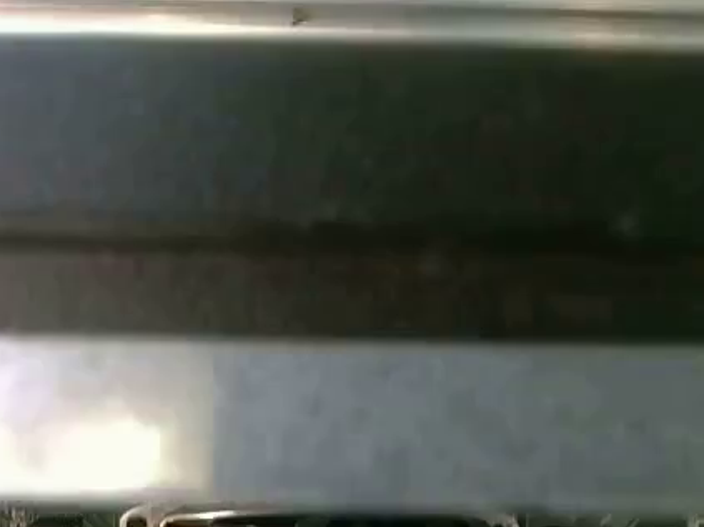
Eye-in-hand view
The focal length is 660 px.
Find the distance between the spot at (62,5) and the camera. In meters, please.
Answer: Looking through the camera, the spot at (62,5) is about 0.201 meters away.
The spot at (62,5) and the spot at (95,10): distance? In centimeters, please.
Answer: The 3D distance between the spot at (62,5) and the spot at (95,10) comes to 1.1 centimeters.
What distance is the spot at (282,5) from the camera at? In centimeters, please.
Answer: Along the camera's viewing axis, the spot at (282,5) is 20.4 centimeters out.
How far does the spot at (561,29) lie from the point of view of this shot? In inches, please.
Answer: The z-distance from the camera to the spot at (561,29) is 8.1 inches.
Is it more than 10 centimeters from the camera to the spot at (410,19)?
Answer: Yes
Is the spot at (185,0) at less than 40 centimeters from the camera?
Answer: Yes
